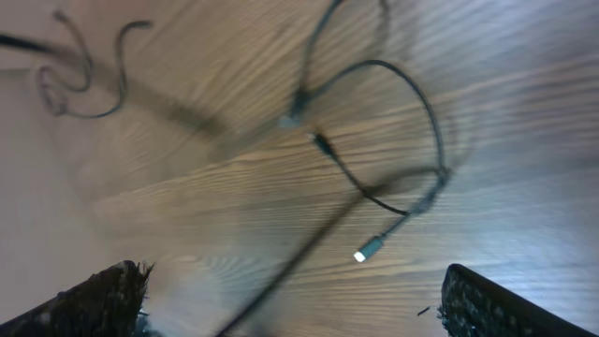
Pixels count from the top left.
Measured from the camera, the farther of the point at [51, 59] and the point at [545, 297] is the point at [51, 59].
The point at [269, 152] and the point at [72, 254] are 30.0 inches apart.
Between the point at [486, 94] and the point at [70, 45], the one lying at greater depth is the point at [70, 45].
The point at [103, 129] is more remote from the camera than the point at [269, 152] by 9.9 inches.
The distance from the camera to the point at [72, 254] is 32.4 inches.
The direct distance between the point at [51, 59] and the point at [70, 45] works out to 4.9 inches.
